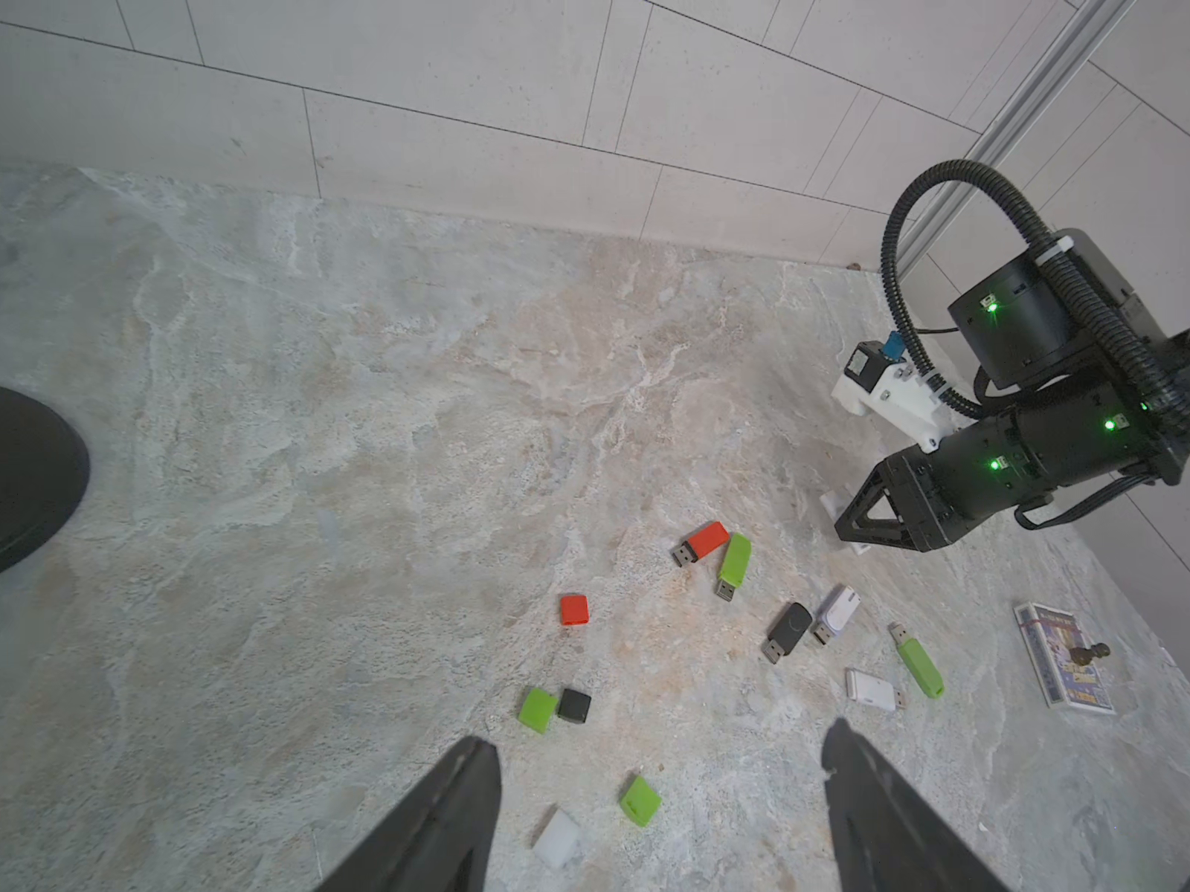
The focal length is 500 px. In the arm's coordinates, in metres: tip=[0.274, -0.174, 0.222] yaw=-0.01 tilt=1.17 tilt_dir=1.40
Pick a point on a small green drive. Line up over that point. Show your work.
Small green drive: at (738, 552)
Spot straight below the gripper: (515, 834)
Gap right in the image: about 0.136 m
Gap up in the image: about 0.170 m
Image right, in the arm's axes = (cos(yaw), sin(yaw)) = (cos(-0.01), sin(-0.01)) = (1.000, -0.010)
Image up, in the arm's axes = (-sin(yaw), cos(yaw)) = (0.010, 1.000)
Move = gap right * image right + gap up * image up = 0.136 * (1.000, -0.010) + 0.170 * (0.010, 1.000) = (0.138, 0.169) m
Target = tip + move = (0.274, -0.174) + (0.138, 0.169) = (0.412, -0.005) m
Distance to move = sqrt(0.138^2 + 0.169^2) = 0.218 m
Lined up before moving (within 0.02 m)? 0.218 >= 0.02, so no
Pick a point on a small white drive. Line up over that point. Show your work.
Small white drive: at (867, 689)
Spot straight below the gripper: (515, 834)
Gap right in the image: about 0.237 m
Gap up in the image: about 0.087 m
Image right, in the arm's axes = (cos(yaw), sin(yaw)) = (cos(-0.01), sin(-0.01)) = (1.000, -0.010)
Image up, in the arm's axes = (-sin(yaw), cos(yaw)) = (0.010, 1.000)
Move = gap right * image right + gap up * image up = 0.237 * (1.000, -0.010) + 0.087 * (0.010, 1.000) = (0.238, 0.085) m
Target = tip + move = (0.274, -0.174) + (0.238, 0.085) = (0.512, -0.089) m
Distance to move = sqrt(0.238^2 + 0.085^2) = 0.253 m
Lined up before moving (within 0.02 m)? 0.253 >= 0.02, so no
